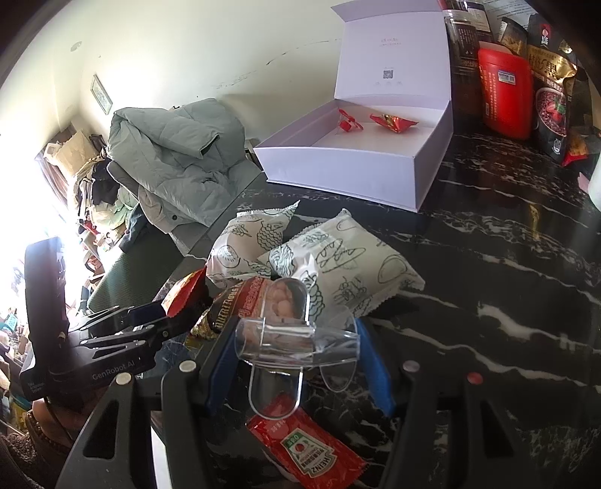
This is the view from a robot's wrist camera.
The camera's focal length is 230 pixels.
Input: depth of the Heinz ketchup sachet at 312,451
(A) 0.10 meters (B) 0.16 meters (C) 0.24 meters (D) 0.37 meters
Output: (A)
Input: depth of the point at 398,232
(A) 0.03 meters (B) 0.06 meters (C) 0.19 meters (D) 0.11 meters
Output: (C)
Input: depth of the point at 203,129
(A) 0.30 meters (B) 0.14 meters (C) 0.66 meters
Output: (C)
Input: depth of the point at 282,70
(A) 0.54 meters (B) 1.45 meters (C) 0.89 meters
Output: (A)
